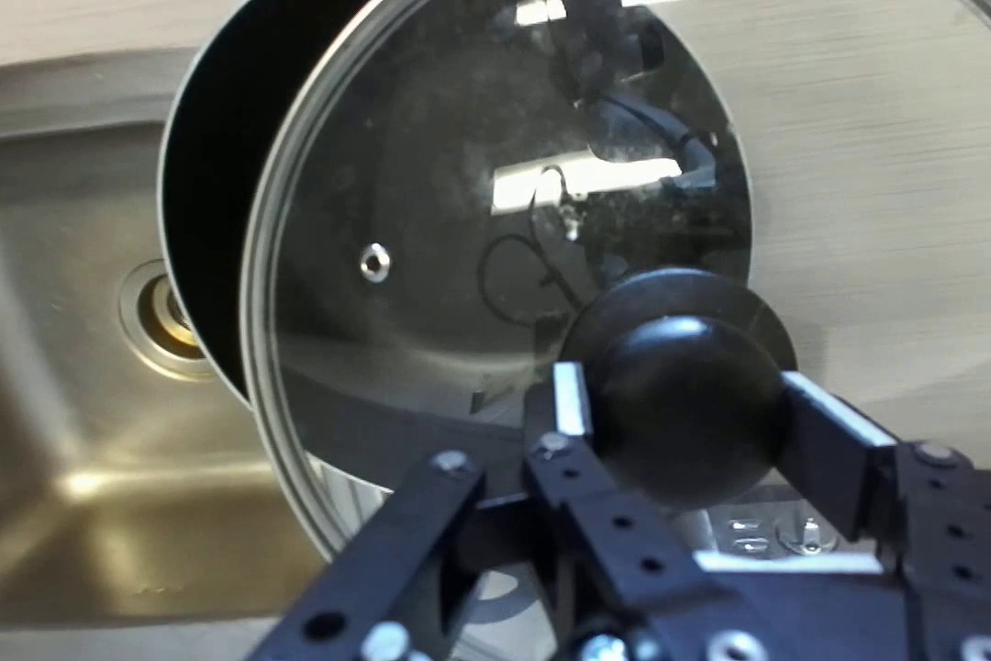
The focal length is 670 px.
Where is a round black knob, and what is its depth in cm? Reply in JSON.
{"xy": [683, 377], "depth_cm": 14.3}
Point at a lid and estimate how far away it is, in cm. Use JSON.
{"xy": [846, 150], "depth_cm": 35.5}
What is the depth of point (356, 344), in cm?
20.8
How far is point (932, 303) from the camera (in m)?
0.388
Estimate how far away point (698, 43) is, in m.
0.338
